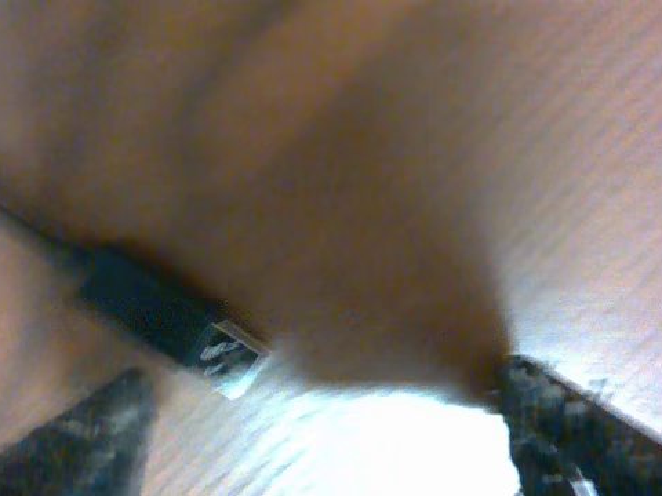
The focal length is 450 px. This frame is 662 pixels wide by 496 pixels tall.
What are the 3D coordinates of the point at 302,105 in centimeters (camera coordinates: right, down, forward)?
(-0.6, -2.8, 8.6)

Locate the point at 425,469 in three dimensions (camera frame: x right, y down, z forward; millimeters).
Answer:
(22, 51, 104)

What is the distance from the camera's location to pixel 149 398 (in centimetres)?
9.5

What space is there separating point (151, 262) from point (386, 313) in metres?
0.05

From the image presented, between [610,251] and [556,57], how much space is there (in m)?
0.04

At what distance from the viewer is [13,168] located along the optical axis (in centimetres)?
8.8

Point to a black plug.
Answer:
[157, 320]

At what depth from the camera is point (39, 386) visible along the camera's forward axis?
0.10 meters

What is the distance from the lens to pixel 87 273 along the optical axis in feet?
0.30

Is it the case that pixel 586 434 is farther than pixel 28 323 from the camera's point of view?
No

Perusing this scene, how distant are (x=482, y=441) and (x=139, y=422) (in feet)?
0.24

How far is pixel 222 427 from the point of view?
101mm

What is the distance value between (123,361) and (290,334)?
0.124ft

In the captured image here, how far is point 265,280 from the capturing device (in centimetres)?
9.3

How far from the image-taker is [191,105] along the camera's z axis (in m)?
0.09

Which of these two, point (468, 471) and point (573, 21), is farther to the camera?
point (468, 471)

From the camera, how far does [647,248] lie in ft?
0.31
